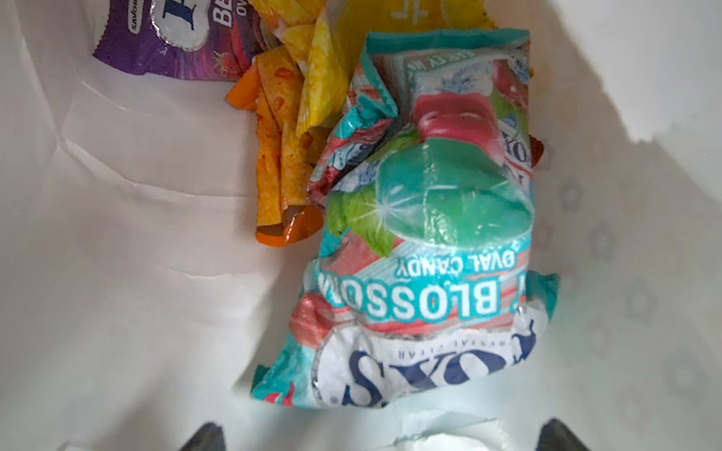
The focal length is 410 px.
Camera-to-spot at pixel (217,135) range? About 229 millimetres.
how far between the teal packet at (429,238) and the spot at pixel (260,288) About 96 millimetres.
Next, the distance between the orange packet at (272,147) and the spot at pixel (12,324). About 116 millimetres.
The teal packet at (429,238) or the spot at pixel (385,84), which one's closer? The teal packet at (429,238).
Estimate how far the spot at pixel (217,135) lies from the spot at pixel (385,84) in the physical scene. About 124 millimetres.
What's the distance from my viewpoint to the orange packet at (272,147)? About 195 millimetres.
Estimate depth: the spot at pixel (241,127). About 236 millimetres.
